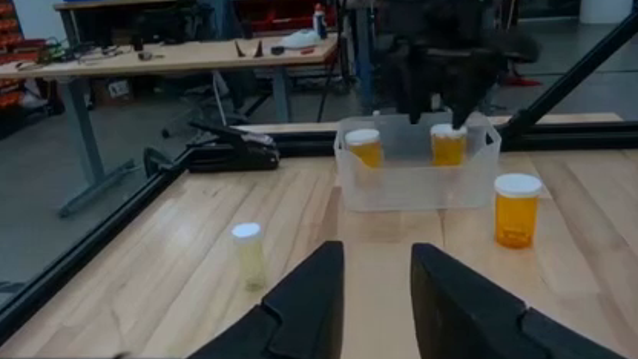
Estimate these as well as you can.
[INFO] the spot at (471, 40) depth estimate: 0.5 metres.
[INFO] farther from lens, the spot at (14, 43) or the spot at (434, 217): The spot at (14, 43).
[INFO] the spot at (381, 174) compared to the spot at (585, 102), nearer: The spot at (381, 174).
